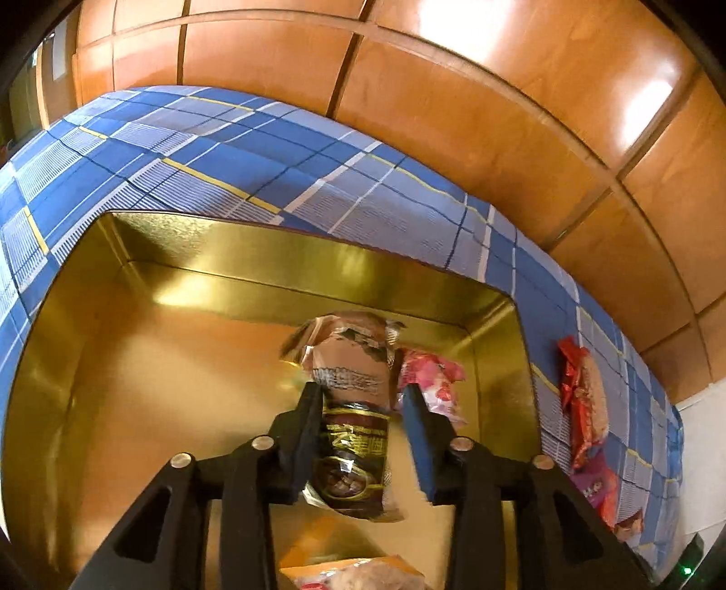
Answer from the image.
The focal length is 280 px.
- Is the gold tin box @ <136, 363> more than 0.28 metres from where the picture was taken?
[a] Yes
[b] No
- [b]
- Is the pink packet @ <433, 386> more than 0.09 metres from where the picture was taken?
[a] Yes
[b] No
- [a]
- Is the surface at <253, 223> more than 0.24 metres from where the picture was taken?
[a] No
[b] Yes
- [a]
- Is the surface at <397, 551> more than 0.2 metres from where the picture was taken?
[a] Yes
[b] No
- [b]
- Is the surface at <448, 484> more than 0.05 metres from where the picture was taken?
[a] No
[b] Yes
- [b]
